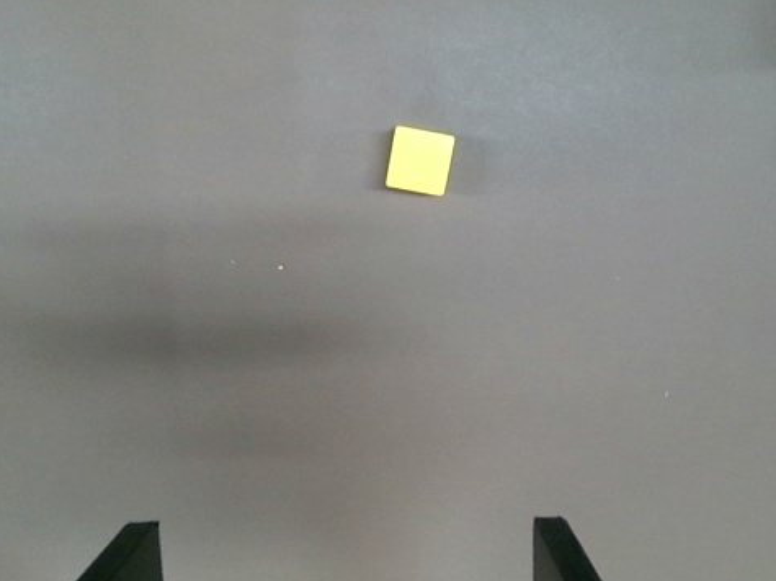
Centering the tool tip on the block calls for a sideways translation of 40mm right.
To be level with the block, the gripper must still advance 379mm.
